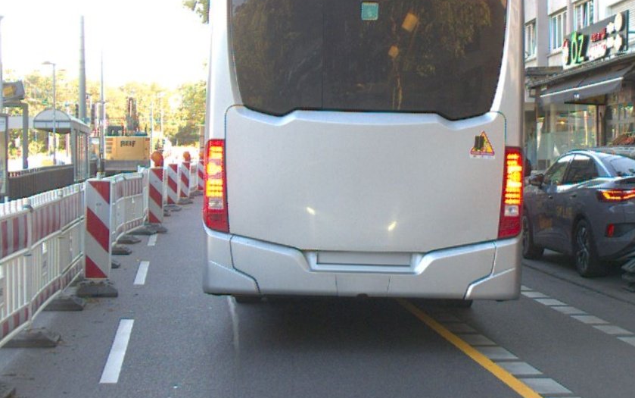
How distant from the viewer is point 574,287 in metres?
14.6

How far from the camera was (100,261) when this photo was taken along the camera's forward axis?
1337 cm

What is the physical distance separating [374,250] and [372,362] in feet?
2.66

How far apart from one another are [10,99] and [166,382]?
2771 cm

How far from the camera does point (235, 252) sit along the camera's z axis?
9.23m

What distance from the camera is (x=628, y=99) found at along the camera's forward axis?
33976 mm

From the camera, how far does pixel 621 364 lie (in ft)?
30.2

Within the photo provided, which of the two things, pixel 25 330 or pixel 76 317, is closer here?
pixel 25 330

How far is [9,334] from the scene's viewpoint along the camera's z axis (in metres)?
9.04

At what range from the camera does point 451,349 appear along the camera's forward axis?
10011 millimetres

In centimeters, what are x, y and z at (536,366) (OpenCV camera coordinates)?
(164, 119, 912)

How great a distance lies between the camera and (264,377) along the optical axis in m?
8.67

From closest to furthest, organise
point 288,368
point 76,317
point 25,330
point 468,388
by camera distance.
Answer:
1. point 468,388
2. point 288,368
3. point 25,330
4. point 76,317

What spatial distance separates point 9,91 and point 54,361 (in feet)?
87.9

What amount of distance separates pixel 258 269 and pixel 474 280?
5.35 feet

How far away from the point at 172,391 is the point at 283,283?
1.43m

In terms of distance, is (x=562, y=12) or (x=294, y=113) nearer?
(x=294, y=113)

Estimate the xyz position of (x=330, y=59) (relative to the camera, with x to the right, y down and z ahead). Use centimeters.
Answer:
(10, -100, 919)

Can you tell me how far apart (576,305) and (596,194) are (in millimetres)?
2666

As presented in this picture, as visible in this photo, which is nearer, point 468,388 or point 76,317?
point 468,388

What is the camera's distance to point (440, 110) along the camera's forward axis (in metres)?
9.20

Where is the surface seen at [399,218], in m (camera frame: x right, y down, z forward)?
(0.62, 0.14, 9.22)

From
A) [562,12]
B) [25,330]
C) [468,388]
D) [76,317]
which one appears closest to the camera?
[468,388]
